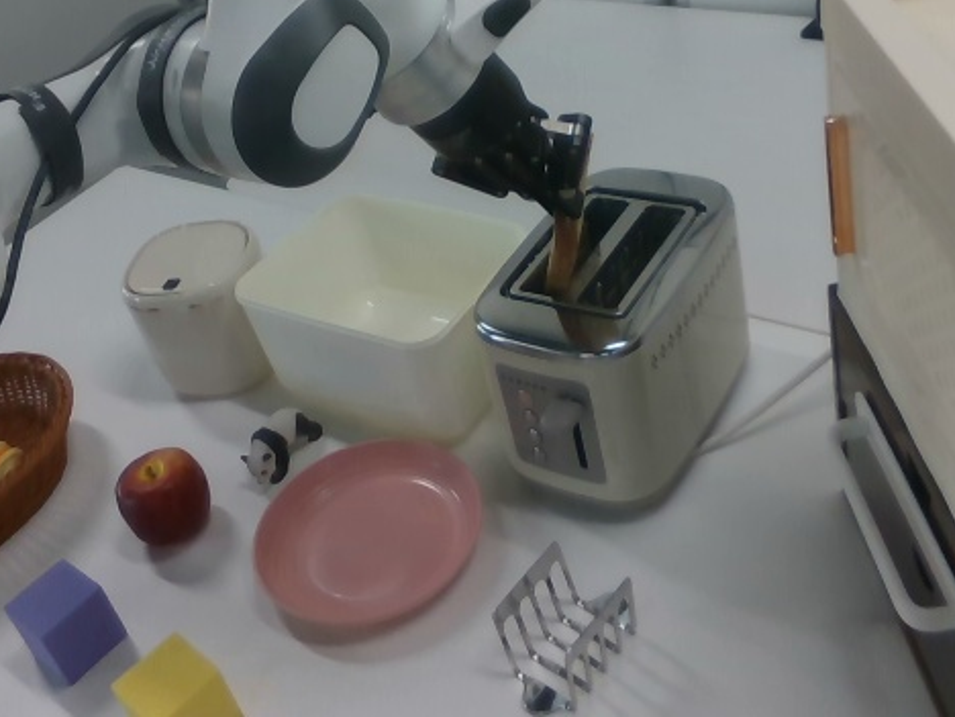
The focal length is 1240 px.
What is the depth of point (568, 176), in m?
0.857
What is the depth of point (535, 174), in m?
0.855
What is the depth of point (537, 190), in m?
0.897
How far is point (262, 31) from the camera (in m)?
0.659
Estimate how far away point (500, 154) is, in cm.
85.2
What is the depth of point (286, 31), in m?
0.660
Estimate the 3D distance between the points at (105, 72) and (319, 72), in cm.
14.4
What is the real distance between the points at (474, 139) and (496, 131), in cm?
1.6
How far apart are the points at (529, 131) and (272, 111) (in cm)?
22.3
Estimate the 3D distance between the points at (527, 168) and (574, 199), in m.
0.062
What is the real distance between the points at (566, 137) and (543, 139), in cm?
1.5
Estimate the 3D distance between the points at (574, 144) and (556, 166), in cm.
6.1
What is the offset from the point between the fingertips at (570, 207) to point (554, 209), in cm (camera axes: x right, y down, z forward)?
-1.3, 0.2, -1.0
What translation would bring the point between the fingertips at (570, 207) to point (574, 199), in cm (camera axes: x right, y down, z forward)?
0.0, -0.5, -2.6
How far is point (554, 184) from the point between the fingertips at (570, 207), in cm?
5.4
